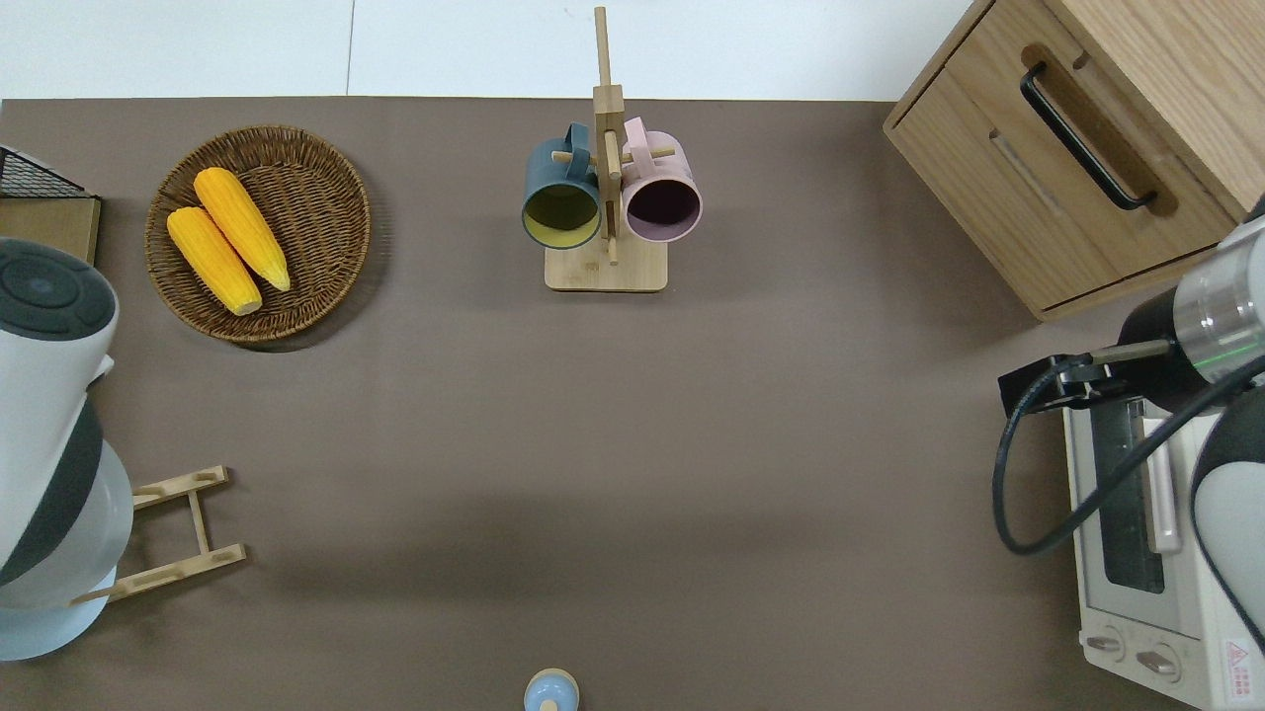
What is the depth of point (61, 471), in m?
0.352
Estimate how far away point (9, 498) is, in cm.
32.9
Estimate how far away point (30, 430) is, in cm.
33.9
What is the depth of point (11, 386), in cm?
33.2
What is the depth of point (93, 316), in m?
0.362
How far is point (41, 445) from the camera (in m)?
0.343
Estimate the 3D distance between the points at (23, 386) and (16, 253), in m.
0.071
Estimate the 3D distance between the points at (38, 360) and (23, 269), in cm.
5.0
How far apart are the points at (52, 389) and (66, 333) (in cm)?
2.9
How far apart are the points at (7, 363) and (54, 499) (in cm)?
7.1
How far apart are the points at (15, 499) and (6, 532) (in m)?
0.016
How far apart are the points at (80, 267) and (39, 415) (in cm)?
8.4
